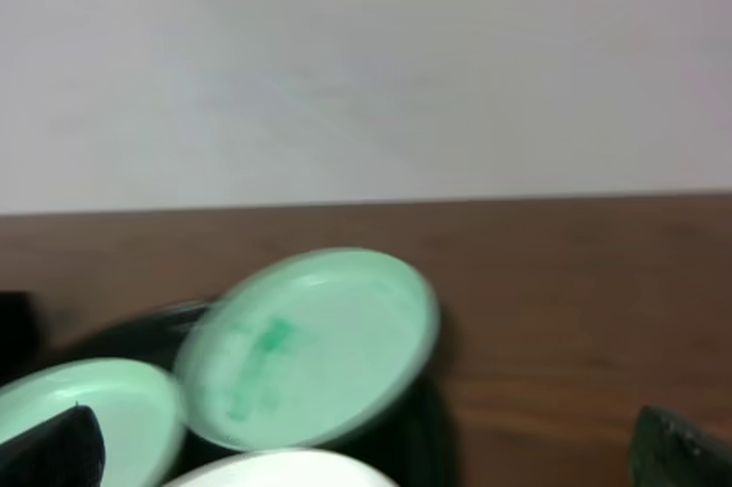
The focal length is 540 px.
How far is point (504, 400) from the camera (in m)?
0.34
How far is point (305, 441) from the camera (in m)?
0.32
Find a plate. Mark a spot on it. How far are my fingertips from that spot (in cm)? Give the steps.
Where the fingertips would meet: at (356, 453), depth ≈ 9.5 cm
Plate: at (305, 352), depth ≈ 37.9 cm
Forward = object depth − fingertip depth = 37.9 − 9.5 = 28.4 cm
Right of the fingertips ≈ -3.7 cm
Down from the fingertips ≈ 3.3 cm
Distance = √(forward² + right² + down²) = √(28.4² + (-3.7)² + 3.3²) = 28.8 cm
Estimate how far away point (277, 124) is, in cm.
63.6
